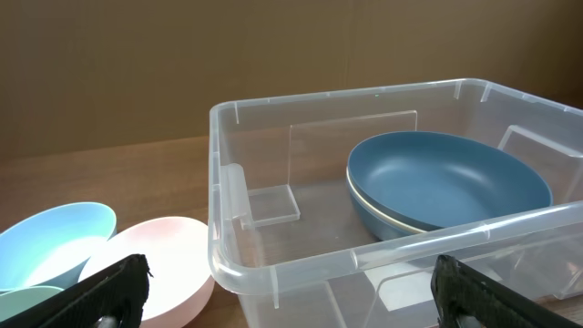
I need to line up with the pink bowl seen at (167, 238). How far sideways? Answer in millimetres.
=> Approximately 133 mm to the left.
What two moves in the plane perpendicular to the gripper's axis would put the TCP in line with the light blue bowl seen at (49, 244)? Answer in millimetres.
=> You'd move 276 mm to the left and 155 mm down.
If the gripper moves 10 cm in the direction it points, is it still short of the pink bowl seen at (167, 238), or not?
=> yes
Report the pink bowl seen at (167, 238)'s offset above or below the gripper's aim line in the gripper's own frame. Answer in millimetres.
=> The up/down move of the end effector in its own frame that lines it up with the pink bowl seen at (167, 238) is 135 mm down.
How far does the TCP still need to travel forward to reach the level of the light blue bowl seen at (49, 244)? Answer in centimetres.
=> About 18.6 cm along the axis.
